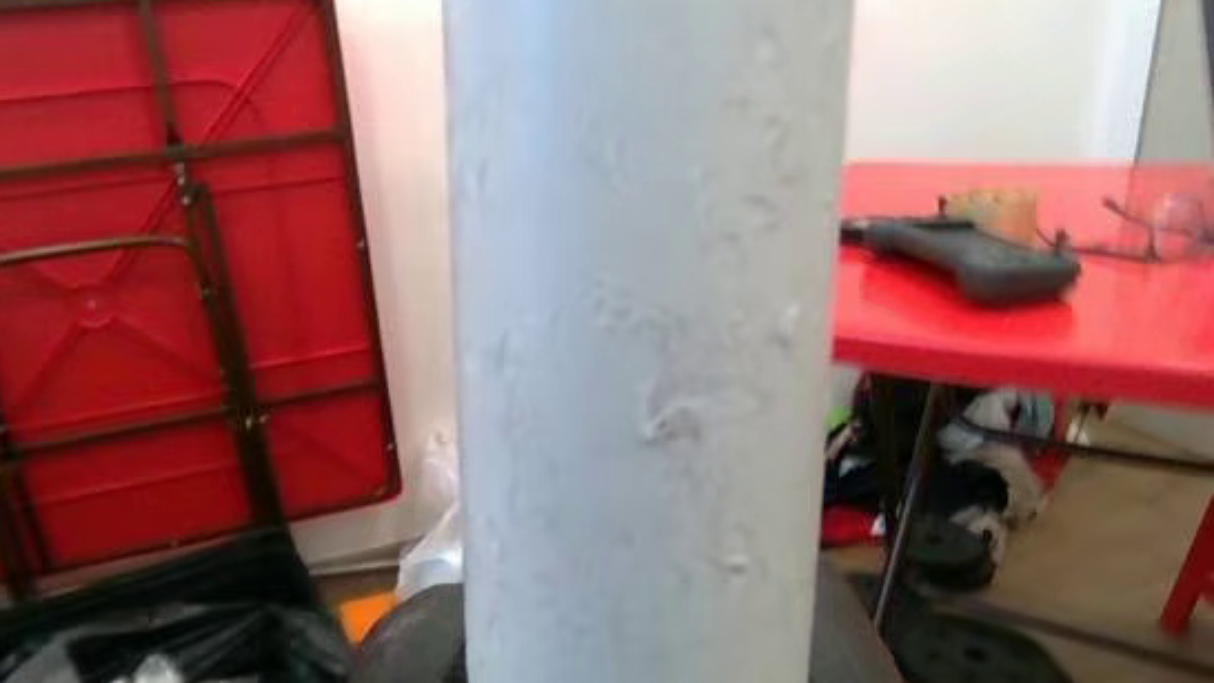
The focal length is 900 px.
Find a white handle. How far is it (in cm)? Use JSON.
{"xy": [649, 382], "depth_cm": 5.3}
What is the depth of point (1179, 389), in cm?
60.9
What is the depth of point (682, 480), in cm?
5.4
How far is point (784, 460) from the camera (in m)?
0.056
